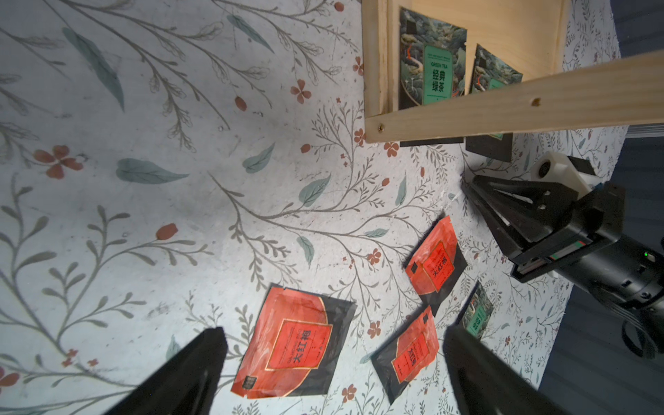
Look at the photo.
### As seen in the photo, which lies farther from the camera: point (313, 95) or point (80, 264)? Reply in plain English.
It would be point (313, 95).

### Find the depth of point (305, 354). (in inches) Reply in plain English.
Somewhere near 7.7in.

### How far away does point (365, 270) sit from the point where this was shot? (in inches) Reply in plain English.
That's 8.5in.

